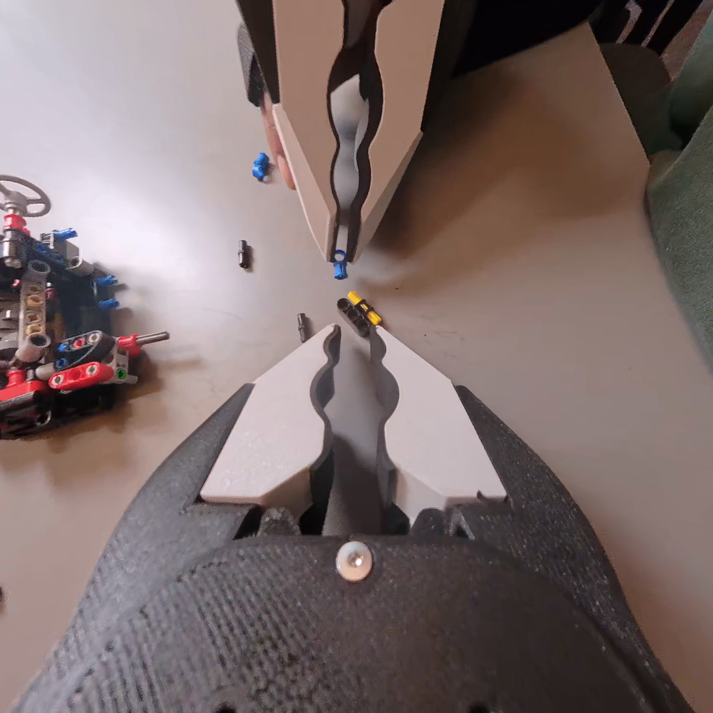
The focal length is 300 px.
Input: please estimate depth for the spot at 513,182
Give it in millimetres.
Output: Around 182 millimetres
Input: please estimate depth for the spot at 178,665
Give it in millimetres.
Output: Around 40 millimetres
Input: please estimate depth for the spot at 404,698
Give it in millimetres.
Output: Around 37 millimetres
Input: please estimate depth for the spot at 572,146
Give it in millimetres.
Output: Around 186 millimetres
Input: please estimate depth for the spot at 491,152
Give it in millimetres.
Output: Around 189 millimetres
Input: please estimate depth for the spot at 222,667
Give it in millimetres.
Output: Around 40 millimetres
